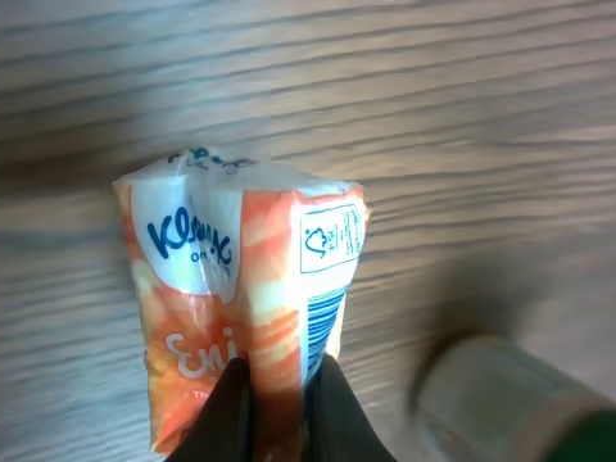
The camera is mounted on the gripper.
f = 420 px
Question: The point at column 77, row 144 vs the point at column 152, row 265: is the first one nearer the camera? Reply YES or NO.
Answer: NO

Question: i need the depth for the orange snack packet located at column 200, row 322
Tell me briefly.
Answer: Roughly 3.8 inches.

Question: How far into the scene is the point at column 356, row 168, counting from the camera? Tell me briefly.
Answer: Somewhere near 6.3 inches.

